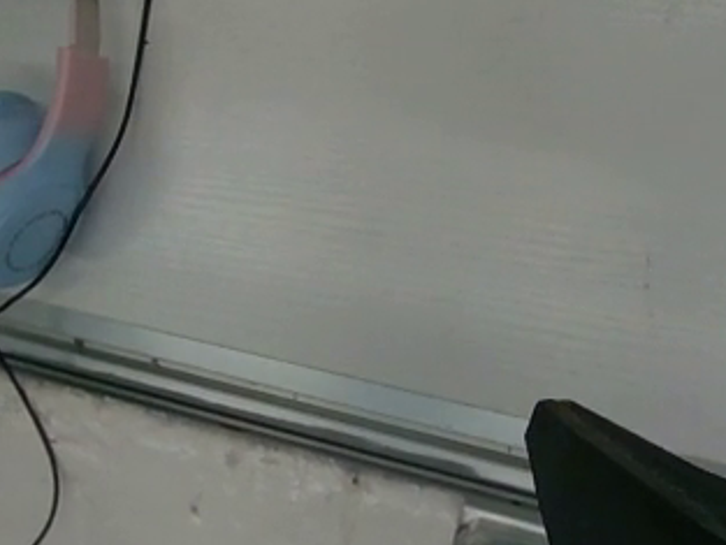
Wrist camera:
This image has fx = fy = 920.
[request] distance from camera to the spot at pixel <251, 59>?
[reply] 377 millimetres.
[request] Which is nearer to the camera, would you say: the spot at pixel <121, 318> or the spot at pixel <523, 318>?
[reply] The spot at pixel <523, 318>.
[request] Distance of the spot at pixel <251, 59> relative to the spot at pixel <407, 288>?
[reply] 115 millimetres.
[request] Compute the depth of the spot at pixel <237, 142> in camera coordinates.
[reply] 387 millimetres.
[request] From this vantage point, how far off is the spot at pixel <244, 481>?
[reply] 417 millimetres.
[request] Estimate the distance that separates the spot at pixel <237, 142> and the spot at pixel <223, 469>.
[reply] 151 millimetres.
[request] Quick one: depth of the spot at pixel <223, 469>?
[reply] 419 millimetres.
